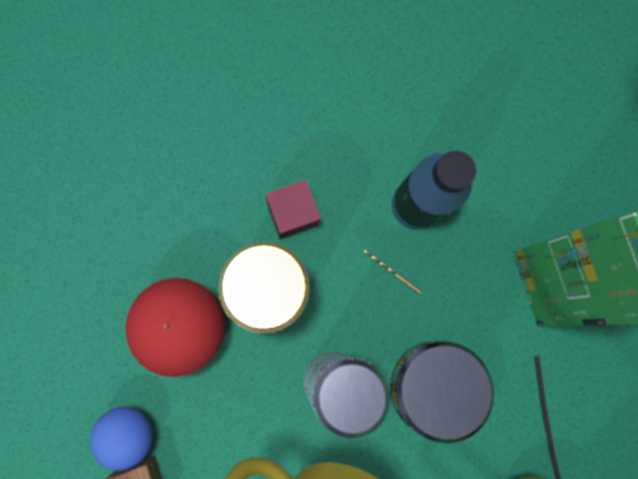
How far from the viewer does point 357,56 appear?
582mm

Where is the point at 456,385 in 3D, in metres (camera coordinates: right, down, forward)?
(0.118, 0.125, 0.503)

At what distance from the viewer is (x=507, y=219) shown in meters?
0.57

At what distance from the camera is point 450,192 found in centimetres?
44.9

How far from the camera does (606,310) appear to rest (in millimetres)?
434

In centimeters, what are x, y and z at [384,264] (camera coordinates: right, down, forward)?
(6.1, 2.4, 54.7)

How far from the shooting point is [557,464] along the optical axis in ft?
1.74

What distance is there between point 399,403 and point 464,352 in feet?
0.23

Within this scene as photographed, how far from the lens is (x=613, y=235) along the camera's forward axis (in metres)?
0.40

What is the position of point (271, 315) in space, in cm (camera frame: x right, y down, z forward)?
(-3.4, 5.4, 41.4)

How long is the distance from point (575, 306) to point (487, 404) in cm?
11.0

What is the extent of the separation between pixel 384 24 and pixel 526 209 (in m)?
0.23

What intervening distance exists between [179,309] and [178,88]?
23.1 cm

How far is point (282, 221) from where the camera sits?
1.676ft

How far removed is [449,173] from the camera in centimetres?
43.9

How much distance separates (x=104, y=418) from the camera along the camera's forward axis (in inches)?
18.58
